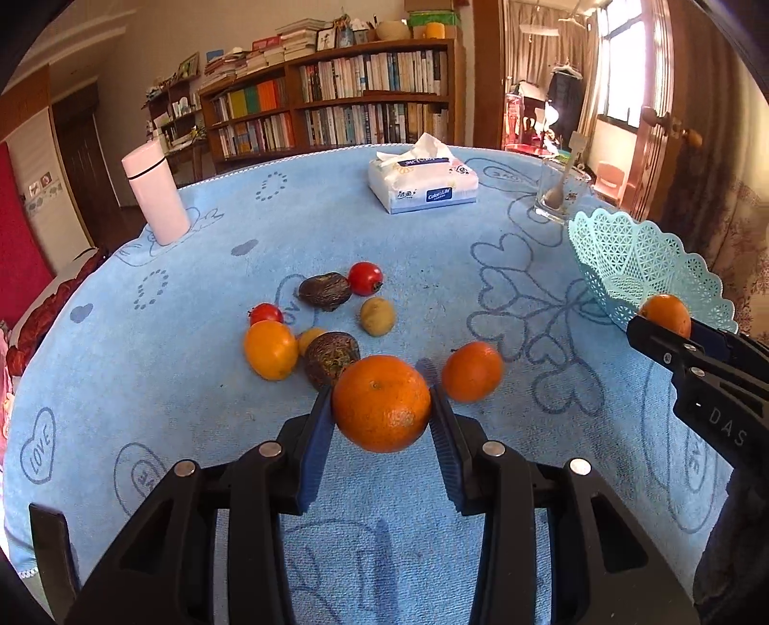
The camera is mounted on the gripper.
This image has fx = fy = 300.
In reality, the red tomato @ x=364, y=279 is 3 centimetres wide.
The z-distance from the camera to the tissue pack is 32 centimetres.
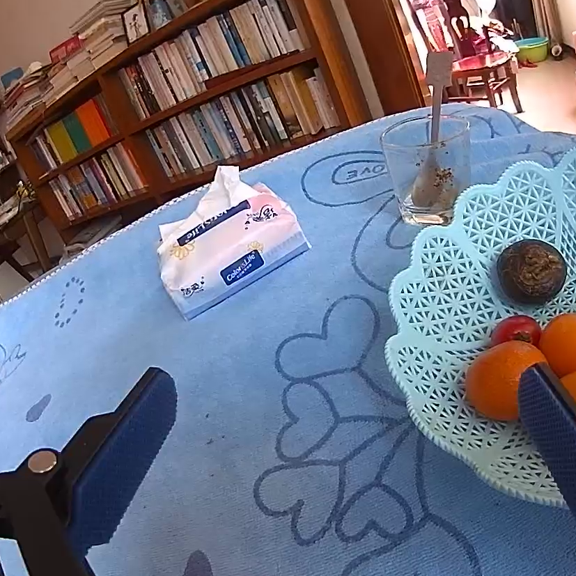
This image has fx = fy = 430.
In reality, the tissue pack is 12 centimetres wide.
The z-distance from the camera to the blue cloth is 18 centimetres.
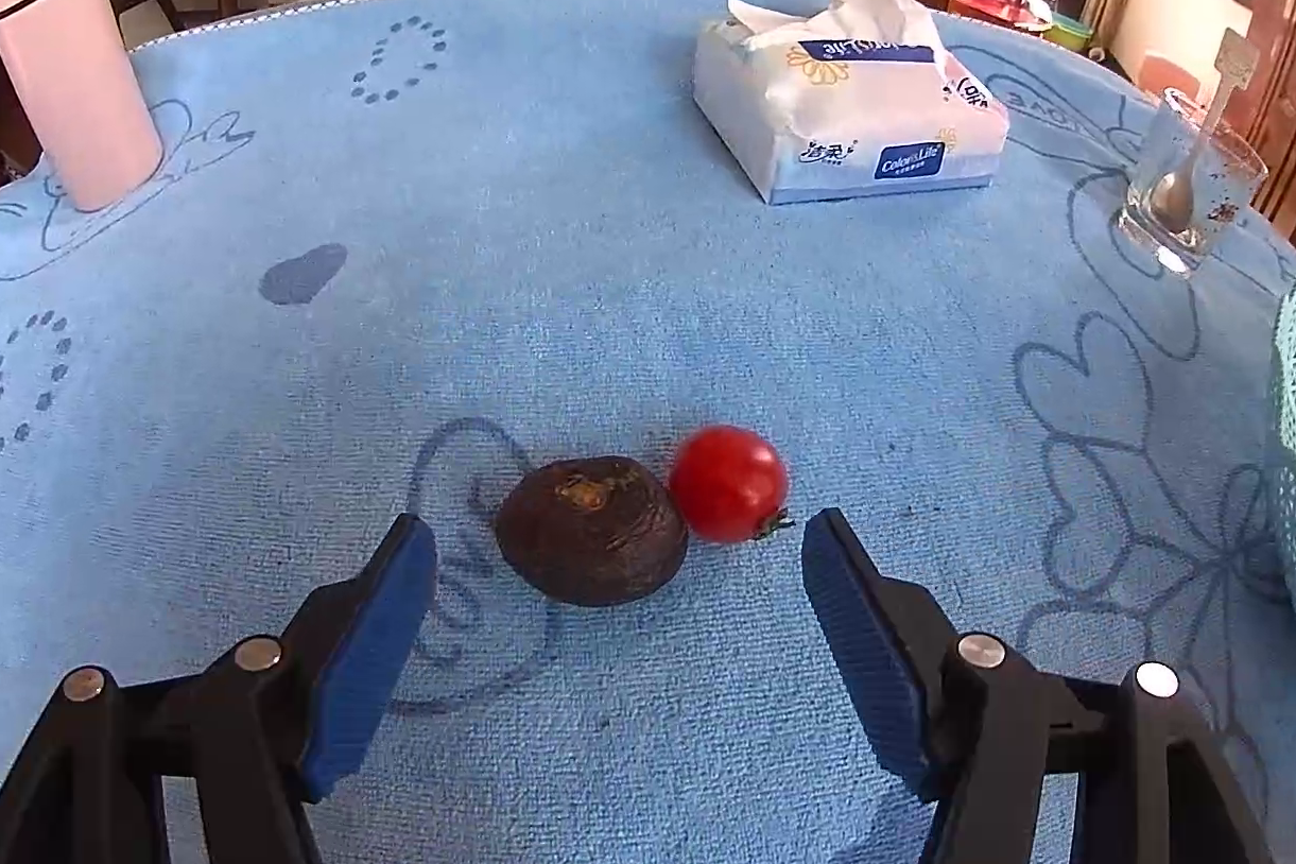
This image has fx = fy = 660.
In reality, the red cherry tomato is 3 centimetres wide.
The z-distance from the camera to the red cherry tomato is 15 centimetres.
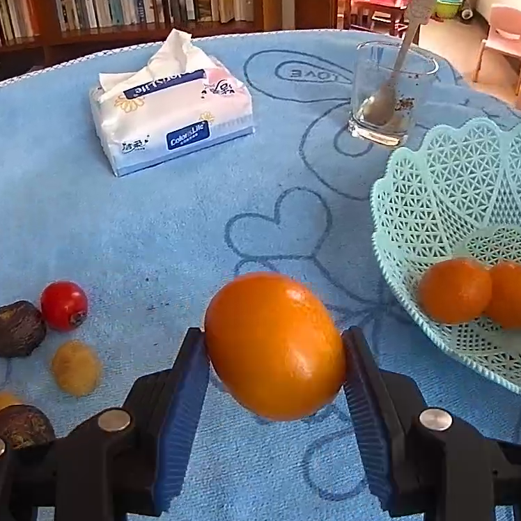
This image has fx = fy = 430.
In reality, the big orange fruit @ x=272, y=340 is 3 centimetres wide.
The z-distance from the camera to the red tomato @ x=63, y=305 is 22 centimetres.
